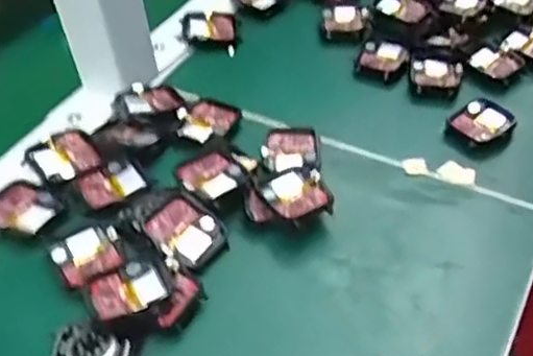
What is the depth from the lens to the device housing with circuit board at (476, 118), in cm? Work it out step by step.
Edges: (461, 108), (505, 136)
True size parallel to the image plane ≈ 3.6 cm
Size in pixels = √((505 − 461)² + (136 − 108)²) = 52 px
Focal length ≈ 670 px
Distance from the camera = focal length × true size ÷ size in pixels = 670 × 3.6 ÷ 52 = 46.4 cm
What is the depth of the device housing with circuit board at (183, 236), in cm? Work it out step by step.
Edges: (154, 208), (209, 263)
True size parallel to the image plane ≈ 4.5 cm
Size in pixels = √((209 − 154)² + (263 − 208)²) = 78 px
Distance from the camera = focal length × true size ÷ size in pixels = 670 × 4.5 ÷ 78 = 38.7 cm
